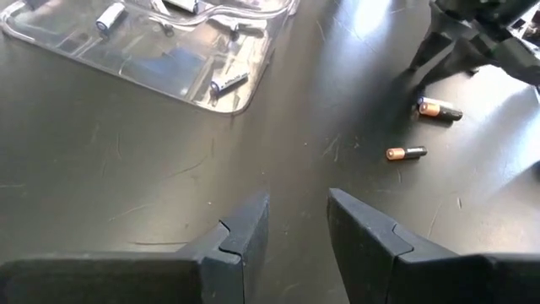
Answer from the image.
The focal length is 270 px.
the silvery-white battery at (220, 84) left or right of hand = left
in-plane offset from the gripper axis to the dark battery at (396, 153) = right by 10.7 cm, down by 3.1 cm
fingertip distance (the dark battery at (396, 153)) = 18.3 cm
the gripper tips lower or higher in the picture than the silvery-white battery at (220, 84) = lower
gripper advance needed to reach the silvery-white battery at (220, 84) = 16.5 cm
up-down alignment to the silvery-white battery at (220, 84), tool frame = up by 3.0 cm
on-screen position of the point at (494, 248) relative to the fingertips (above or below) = below
